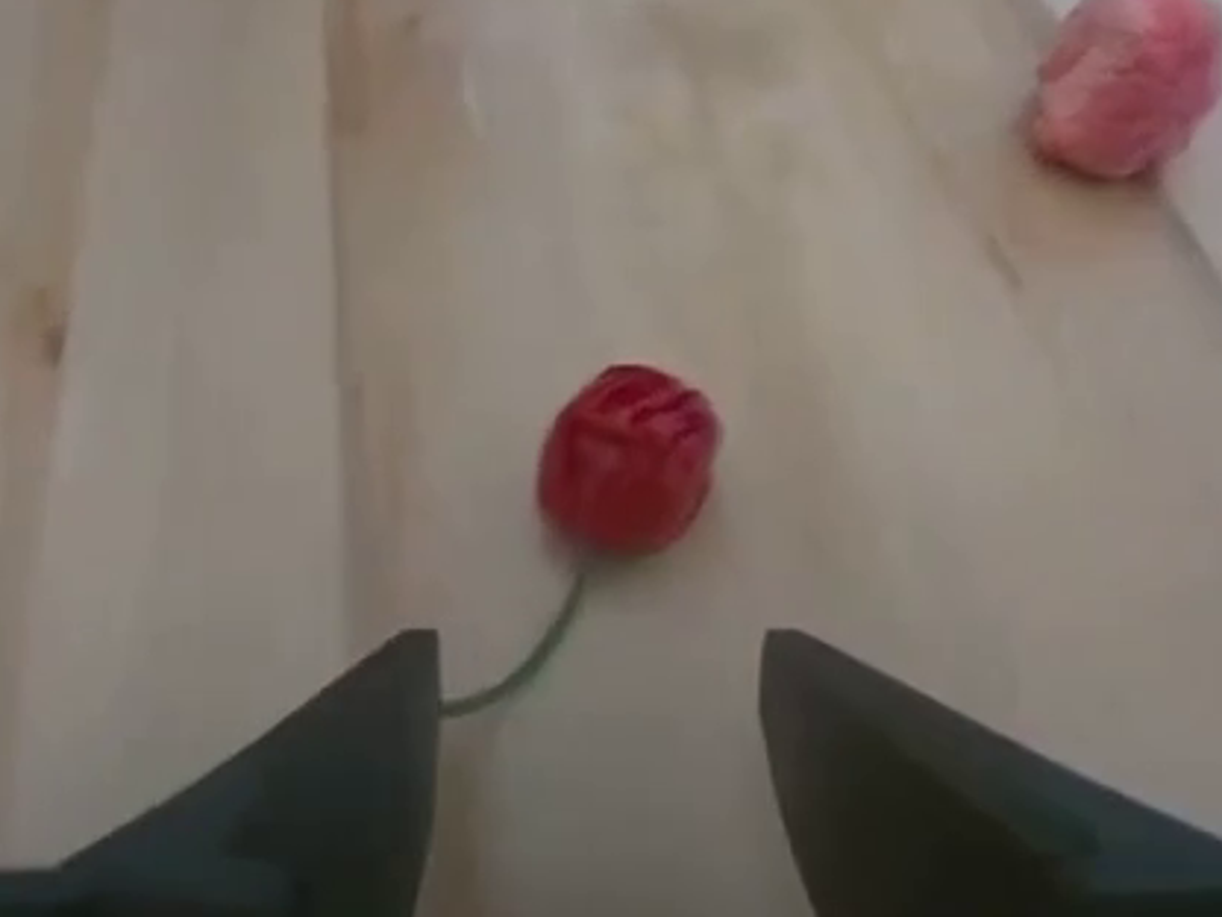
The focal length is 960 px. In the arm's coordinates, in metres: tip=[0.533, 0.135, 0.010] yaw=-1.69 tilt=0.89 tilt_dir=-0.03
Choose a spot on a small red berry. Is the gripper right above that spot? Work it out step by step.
Small red berry: pixel (627, 454)
Going straight down, the gripper lands at: (620, 699)
Error right in the picture ≈ 0.003 m
Error up in the picture ≈ 0.029 m
Picture right, in the arm's axes = (cos(yaw), sin(yaw)) = (cos(-1.69), sin(-1.69)) = (-0.119, -0.993)
Picture up, in the arm's axes = (-sin(yaw), cos(yaw)) = (0.993, -0.119)
Move = error right × picture right + error up × picture up = 0.003 × (-0.119, -0.993) + 0.029 × (0.993, -0.119) = (0.028, -0.006) m
Target = tip + move = (0.533, 0.135) + (0.028, -0.006) = (0.561, 0.129) m
Distance to move = √(0.028² + (-0.006)²) = 0.029 m
Lined up (within 0.02 m)? 0.029 ≥ 0.02, so no
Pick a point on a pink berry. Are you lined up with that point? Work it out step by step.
Pink berry: pixel (1123, 72)
Going straight down, the gripper lands at: (620, 699)
Error right in the picture ≈ 0.083 m
Error up in the picture ≈ 0.091 m
Picture right, in the arm's axes = (cos(yaw), sin(yaw)) = (cos(-1.69), sin(-1.69)) = (-0.119, -0.993)
Picture up, in the arm's axes = (-sin(yaw), cos(yaw)) = (0.993, -0.119)
Move = error right × picture right + error up × picture up = 0.083 × (-0.119, -0.993) + 0.091 × (0.993, -0.119) = (0.080, -0.093) m
Target = tip + move = (0.533, 0.135) + (0.080, -0.093) = (0.613, 0.042) m
Distance to move = √(0.080² + (-0.093)²) = 0.123 m
Lined up (within 0.02 m)? 0.123 ≥ 0.02, so no
